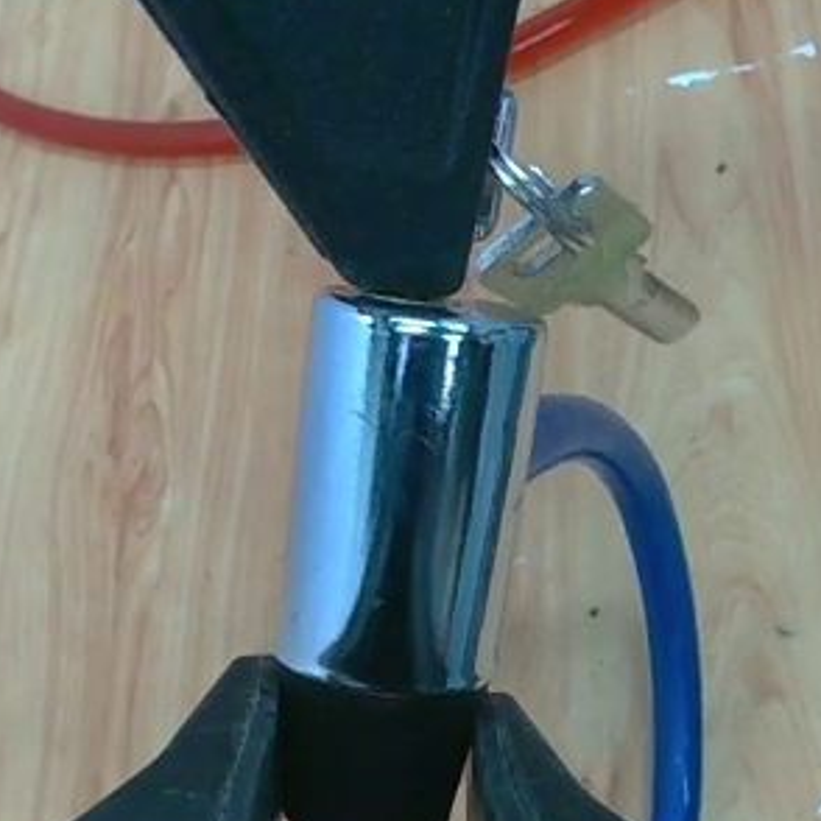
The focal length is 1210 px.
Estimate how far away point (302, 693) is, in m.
0.13
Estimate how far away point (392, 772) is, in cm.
12.6
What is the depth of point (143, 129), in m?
0.44
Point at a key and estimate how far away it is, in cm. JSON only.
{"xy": [565, 258], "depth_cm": 12.8}
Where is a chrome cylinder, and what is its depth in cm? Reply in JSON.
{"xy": [417, 417], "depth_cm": 11.5}
